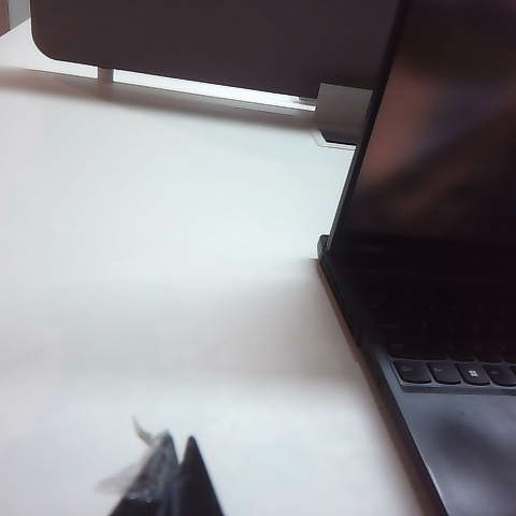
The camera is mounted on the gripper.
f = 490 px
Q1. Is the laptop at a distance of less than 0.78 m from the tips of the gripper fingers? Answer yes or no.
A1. yes

